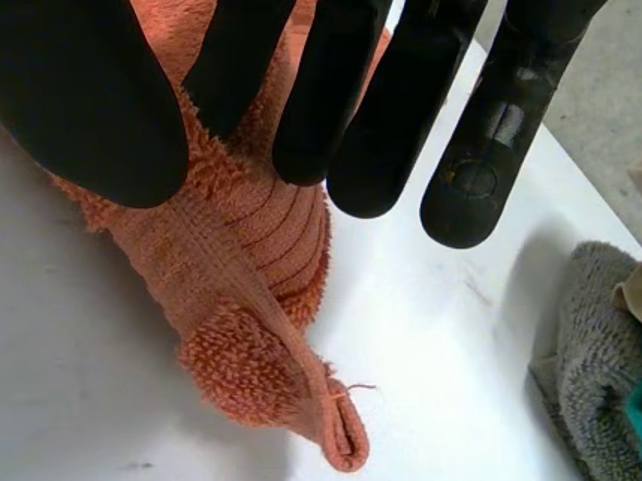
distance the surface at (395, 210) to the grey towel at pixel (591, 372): 10 centimeters
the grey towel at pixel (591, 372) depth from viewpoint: 23 centimeters
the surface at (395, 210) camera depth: 27 centimeters
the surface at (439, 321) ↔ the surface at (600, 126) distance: 44 centimeters
